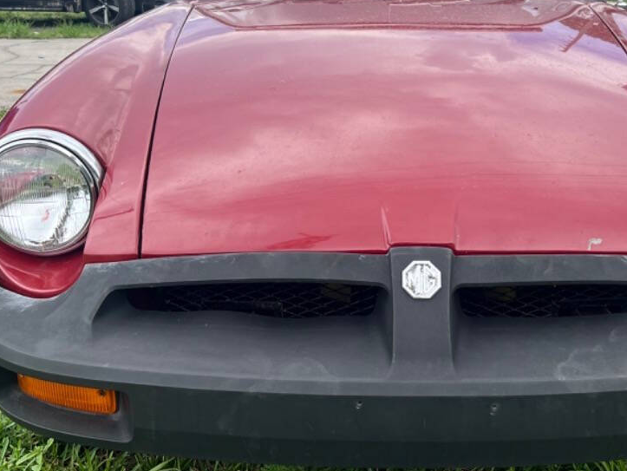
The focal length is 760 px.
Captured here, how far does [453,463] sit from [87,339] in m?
0.67

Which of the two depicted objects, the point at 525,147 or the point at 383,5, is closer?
the point at 525,147

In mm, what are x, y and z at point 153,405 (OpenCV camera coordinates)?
(-264, 280, 1325)

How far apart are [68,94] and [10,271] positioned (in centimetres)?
42

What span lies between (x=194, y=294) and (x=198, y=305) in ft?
0.08

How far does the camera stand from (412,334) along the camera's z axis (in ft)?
4.17

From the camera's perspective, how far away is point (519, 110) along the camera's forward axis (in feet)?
5.09

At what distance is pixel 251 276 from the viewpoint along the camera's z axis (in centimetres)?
134

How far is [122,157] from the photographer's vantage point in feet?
5.11

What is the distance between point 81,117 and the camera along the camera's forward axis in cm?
164

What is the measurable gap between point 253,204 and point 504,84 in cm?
64

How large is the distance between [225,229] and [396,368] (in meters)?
0.40

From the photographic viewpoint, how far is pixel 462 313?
139 cm

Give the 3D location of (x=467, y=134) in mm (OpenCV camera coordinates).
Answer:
(310, -202, 1490)

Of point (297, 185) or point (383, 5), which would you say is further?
point (383, 5)

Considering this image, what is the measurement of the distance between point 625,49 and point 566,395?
1.05 meters

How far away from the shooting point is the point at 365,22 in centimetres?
199

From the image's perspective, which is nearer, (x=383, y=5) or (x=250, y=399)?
(x=250, y=399)

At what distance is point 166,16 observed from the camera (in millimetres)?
2296

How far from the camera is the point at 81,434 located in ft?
4.72

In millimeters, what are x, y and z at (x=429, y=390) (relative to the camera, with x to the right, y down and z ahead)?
(188, 249, 1230)
